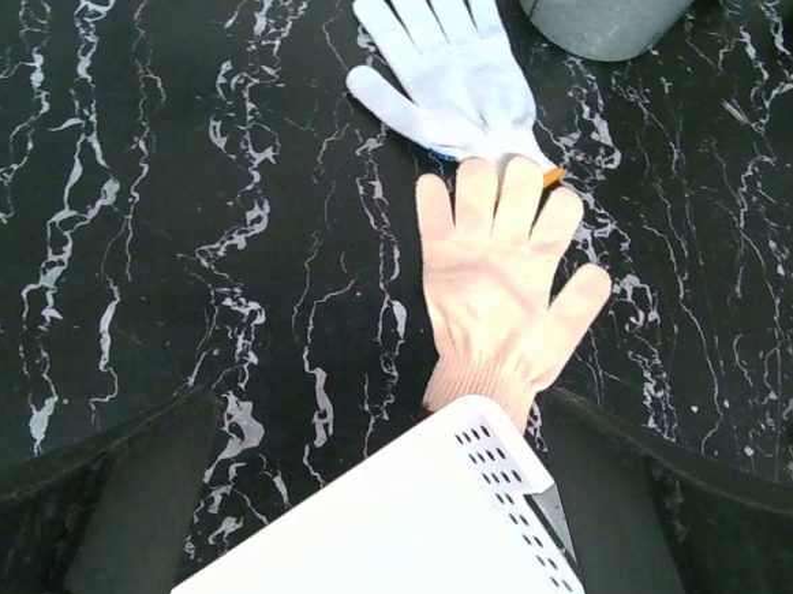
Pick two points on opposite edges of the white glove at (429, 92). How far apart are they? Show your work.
Physical size ≈ 14.8 cm
Edges: (351, 92), (531, 92)
Apparent size = 531 - 351 = 180 px
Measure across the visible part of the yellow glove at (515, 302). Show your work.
Physical size ≈ 19.8 cm
Edges: (510, 161), (521, 429)
Apparent size = sqrt((521 - 510)^2 + (429 - 161)^2) = 268 px
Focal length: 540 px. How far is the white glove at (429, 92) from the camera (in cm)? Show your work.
Distance from the camera = focal length * physical size / apparent size = 540 * 14.8 / 180 = 44.4 cm
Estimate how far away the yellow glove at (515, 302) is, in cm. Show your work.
Distance from the camera = focal length * physical size / apparent size = 540 * 19.8 / 268 = 39.9 cm
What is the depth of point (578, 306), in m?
0.393
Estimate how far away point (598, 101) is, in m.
0.450
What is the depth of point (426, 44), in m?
0.438
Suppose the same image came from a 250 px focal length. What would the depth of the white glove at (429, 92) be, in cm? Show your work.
Distance from the camera = focal length * physical size / apparent size = 250 * 14.8 / 180 = 20.6 cm
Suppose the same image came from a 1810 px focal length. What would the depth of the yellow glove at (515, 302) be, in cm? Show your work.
Distance from the camera = focal length * physical size / apparent size = 1810 * 19.8 / 268 = 133.7 cm
